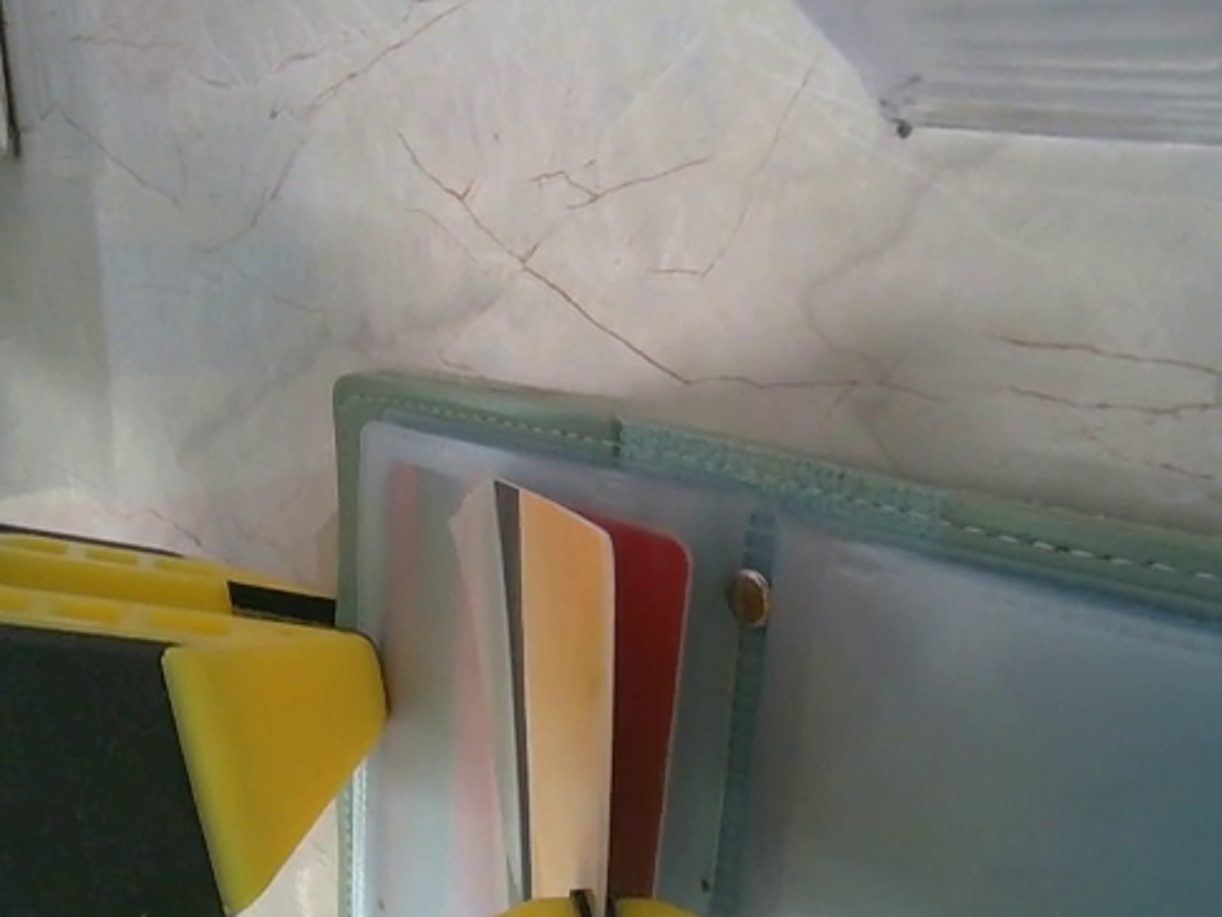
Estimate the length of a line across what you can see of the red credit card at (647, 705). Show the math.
True size ≈ 4.6 cm
Opposite edges: (639, 527), (656, 882)
Size in the image = √((656 − 639)² + (882 − 527)²) = 355 px
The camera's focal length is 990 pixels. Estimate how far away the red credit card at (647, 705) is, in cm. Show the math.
Depth = focal length × true size / size in the image = 990 × 4.6 / 355 = 12.8 cm
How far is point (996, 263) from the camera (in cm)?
8.8
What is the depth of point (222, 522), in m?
0.201
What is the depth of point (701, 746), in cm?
12.0
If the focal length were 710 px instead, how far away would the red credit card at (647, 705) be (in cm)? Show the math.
Depth = focal length × true size / size in the image = 710 × 4.6 / 355 = 9.2 cm
